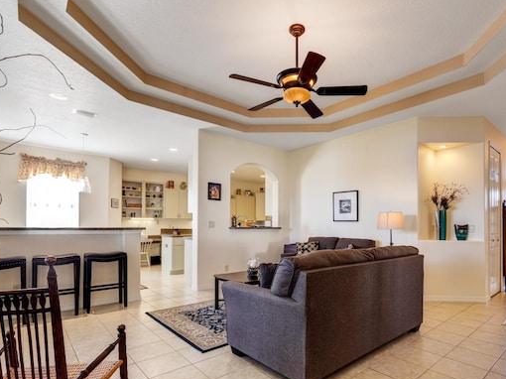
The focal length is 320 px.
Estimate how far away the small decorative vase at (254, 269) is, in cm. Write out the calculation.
Opposite edges: (255, 257), (253, 280)
Physical size ~ 28.2 cm
Apparent size = sqrt((255 - 253)**2 + (280 - 257)**2) = 23 px
Distance from the camera = focal length * physical size / apparent size = 320 * 28.2 / 23 = 392.3 cm
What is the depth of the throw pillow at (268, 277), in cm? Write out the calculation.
Opposite edges: (270, 262), (262, 287)
Physical size ~ 22.4 cm
Apparent size = sqrt((270 - 262)**2 + (287 - 262)**2) = 26 px
Distance from the camera = focal length * physical size / apparent size = 320 * 22.4 / 26 = 275.7 cm
